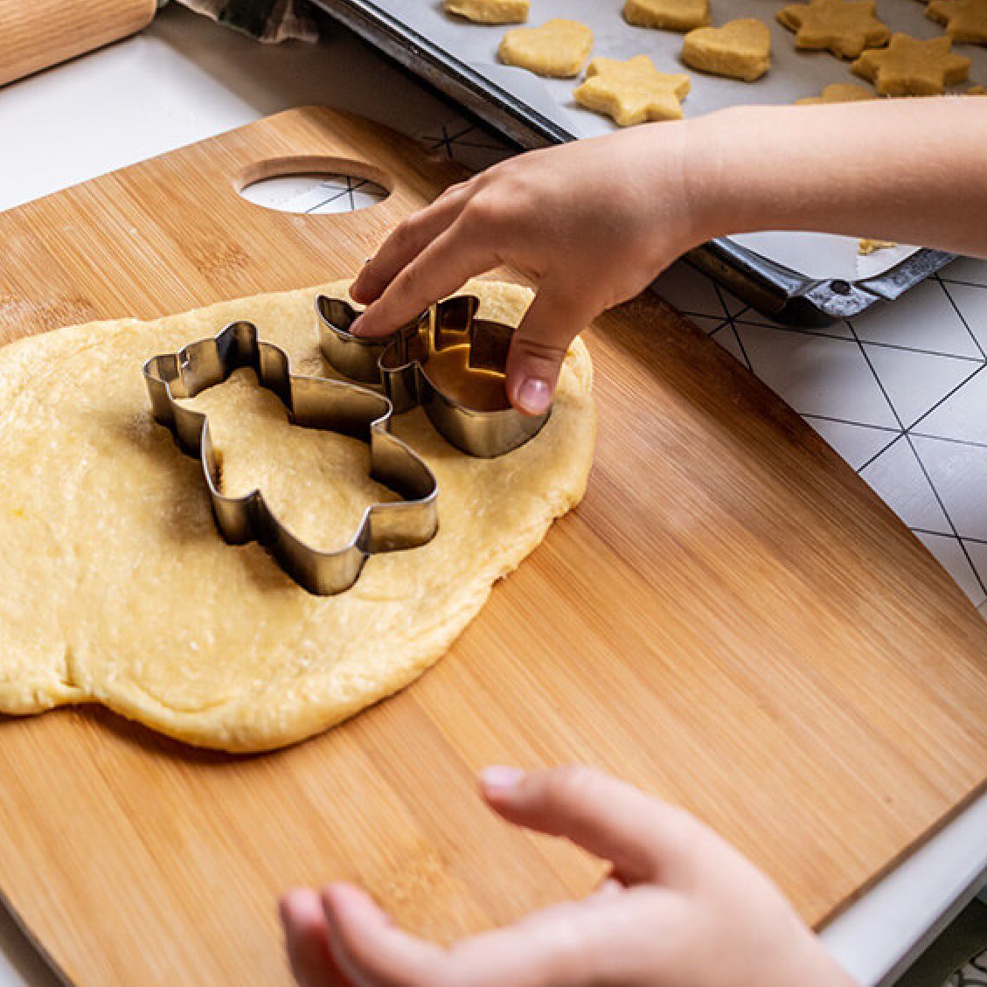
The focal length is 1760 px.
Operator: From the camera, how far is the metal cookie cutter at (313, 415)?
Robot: It's 55.7 centimetres away.
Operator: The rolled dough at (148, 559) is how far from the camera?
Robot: 52.3 centimetres or so.
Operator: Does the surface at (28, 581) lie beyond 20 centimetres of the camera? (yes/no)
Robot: Yes
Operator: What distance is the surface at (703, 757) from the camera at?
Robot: Close to 50.0 centimetres.
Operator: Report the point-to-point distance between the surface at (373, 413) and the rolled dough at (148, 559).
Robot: Roughly 8.2 centimetres in a straight line.
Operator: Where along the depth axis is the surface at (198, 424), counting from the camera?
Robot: Approximately 53.7 centimetres.
